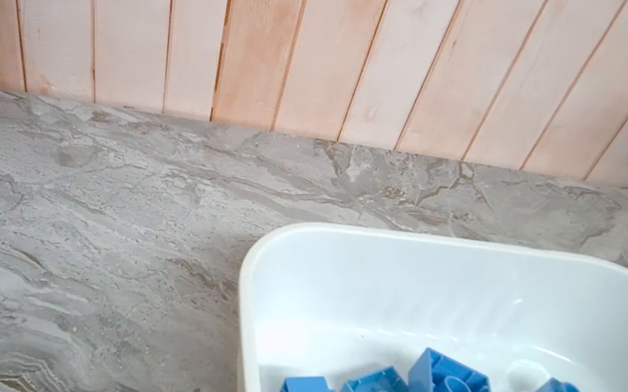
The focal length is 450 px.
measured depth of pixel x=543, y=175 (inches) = 20.3
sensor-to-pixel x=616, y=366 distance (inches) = 11.5
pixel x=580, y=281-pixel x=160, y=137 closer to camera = pixel x=580, y=281
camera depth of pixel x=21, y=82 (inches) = 14.4
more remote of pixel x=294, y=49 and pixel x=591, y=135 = pixel x=591, y=135
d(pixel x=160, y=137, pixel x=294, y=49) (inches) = 5.4
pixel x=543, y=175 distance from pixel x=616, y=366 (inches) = 9.9
